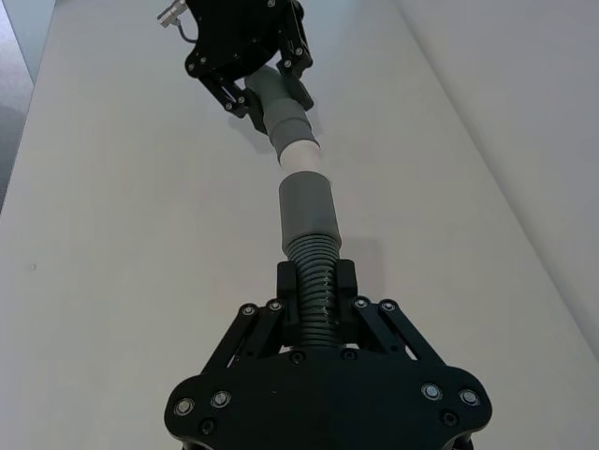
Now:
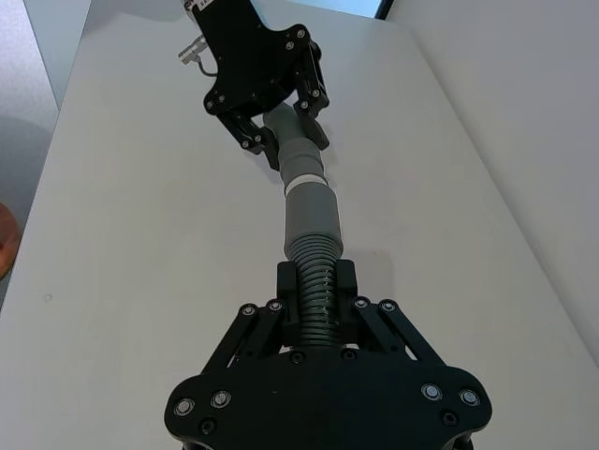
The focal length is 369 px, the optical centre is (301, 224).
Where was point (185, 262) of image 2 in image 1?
[172, 230]
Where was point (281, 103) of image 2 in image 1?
[263, 65]
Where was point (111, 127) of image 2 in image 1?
[91, 98]
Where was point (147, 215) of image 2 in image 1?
[131, 185]
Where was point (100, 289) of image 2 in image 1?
[86, 258]
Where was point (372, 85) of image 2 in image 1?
[356, 56]
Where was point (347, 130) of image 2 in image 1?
[332, 100]
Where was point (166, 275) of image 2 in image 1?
[152, 243]
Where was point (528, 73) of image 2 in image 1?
[511, 39]
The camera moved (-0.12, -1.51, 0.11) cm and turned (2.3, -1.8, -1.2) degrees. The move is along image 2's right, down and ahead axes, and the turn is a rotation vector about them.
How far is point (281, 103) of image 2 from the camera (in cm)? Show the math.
In image 1: (263, 65)
Lens distortion: small
With the camera's turn undone = (263, 65) rotated by (-2.3, 1.8, 1.2) degrees = (278, 82)
Shift in y = 82 - 103 = -21 px
Pixels from centre = 82 - 224 = -142 px
Depth = (focal length × move down - pixels from centre × move ahead) / shift = (369 × (-1.51) - (-142) × 0.11) / (-21) = (-557.19 - (-15.62)) / (-21) = -541.57 / (-21) = 25.8 cm
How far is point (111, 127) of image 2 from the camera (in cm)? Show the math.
In image 1: (91, 98)
Lens distortion: small
With the camera's turn undone = (91, 98) rotated by (-2.3, 1.8, 1.2) degrees = (111, 112)
Shift in y = 112 - 127 = -15 px
Pixels from centre = 112 - 224 = -112 px
Depth = (focal length × move down - pixels from centre × move ahead) / shift = (369 × (-1.51) - (-112) × 0.11) / (-15) = (-557.19 - (-12.32)) / (-15) = -544.87 / (-15) = 36.3 cm
